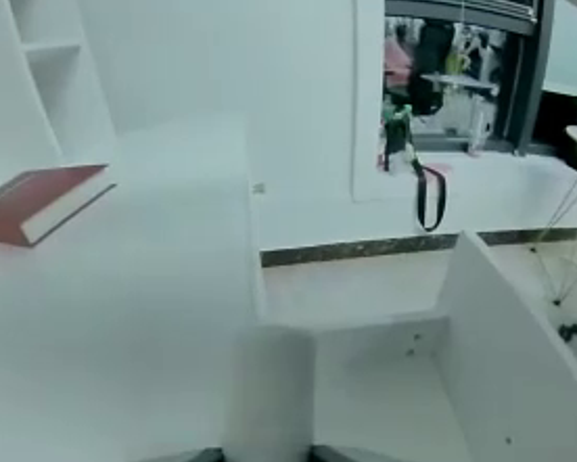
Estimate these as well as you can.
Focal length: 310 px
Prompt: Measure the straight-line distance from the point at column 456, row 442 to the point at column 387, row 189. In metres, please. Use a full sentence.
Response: The distance from the point at column 456, row 442 to the point at column 387, row 189 is 1.134 m.

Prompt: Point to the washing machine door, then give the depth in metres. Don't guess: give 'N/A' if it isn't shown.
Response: N/A

